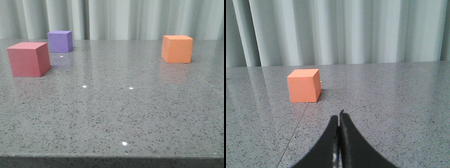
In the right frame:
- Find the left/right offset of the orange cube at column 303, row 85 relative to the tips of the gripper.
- left: 7.8 centimetres
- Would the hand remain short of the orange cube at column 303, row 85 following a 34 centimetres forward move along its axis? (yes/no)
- no
